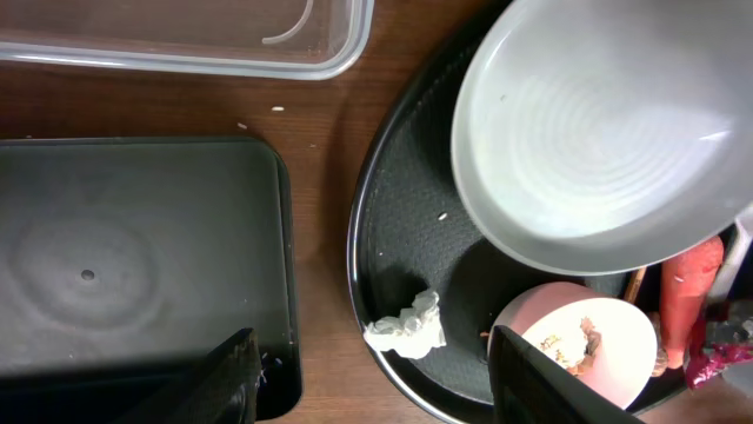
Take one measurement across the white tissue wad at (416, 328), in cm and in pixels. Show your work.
Actual span ≈ 4.7 cm
Edge pixels: (381, 350), (439, 315)
Span in pixels = sqrt((439 - 381)^2 + (350 - 315)^2) = 68 px
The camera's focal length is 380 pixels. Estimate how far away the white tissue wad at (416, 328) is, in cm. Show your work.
Depth = focal length * actual span / span in pixels = 380 * 4.7 / 68 = 26.3 cm
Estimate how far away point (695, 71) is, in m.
0.25
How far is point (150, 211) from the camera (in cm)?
23.7
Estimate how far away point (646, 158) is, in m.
0.27
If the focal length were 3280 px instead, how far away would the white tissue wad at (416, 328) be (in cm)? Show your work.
Depth = focal length * actual span / span in pixels = 3280 * 4.7 / 68 = 226.7 cm
